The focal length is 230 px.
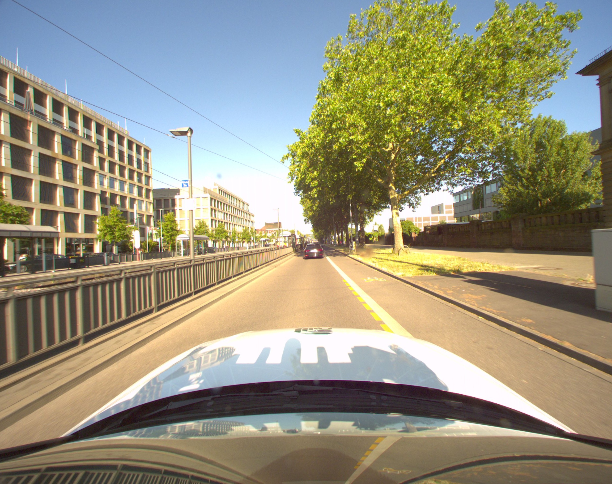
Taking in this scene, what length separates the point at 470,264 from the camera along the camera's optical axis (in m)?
10.3

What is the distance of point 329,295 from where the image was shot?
649cm

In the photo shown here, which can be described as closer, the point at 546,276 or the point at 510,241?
the point at 546,276

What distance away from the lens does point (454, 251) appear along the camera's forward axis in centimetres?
1869

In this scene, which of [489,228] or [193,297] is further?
[489,228]

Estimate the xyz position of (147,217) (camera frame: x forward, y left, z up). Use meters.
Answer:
(64.63, 45.96, 6.57)

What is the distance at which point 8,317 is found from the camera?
7.97 ft

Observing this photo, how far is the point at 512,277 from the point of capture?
292 inches

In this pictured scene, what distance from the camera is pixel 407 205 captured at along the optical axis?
1254 inches

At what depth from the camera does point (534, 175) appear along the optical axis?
27.5 metres

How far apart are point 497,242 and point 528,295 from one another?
16959 millimetres

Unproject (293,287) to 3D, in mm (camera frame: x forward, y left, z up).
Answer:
(7818, 569, -1589)

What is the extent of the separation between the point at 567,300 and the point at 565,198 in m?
31.0

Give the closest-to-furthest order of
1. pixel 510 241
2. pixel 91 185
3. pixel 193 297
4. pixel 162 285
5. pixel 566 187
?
1. pixel 162 285
2. pixel 193 297
3. pixel 510 241
4. pixel 566 187
5. pixel 91 185

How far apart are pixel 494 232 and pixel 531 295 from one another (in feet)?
56.6

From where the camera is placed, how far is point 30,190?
1157 inches

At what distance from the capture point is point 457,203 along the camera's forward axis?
78775mm

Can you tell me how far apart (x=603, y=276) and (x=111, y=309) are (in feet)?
27.7

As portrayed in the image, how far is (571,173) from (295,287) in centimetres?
3547

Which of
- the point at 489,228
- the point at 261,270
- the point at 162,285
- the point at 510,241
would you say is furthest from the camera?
the point at 489,228

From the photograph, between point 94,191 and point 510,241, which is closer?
point 510,241

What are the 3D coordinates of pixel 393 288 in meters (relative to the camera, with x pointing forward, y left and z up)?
(7.27, -2.65, -1.50)

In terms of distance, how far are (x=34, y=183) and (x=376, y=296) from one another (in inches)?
1781
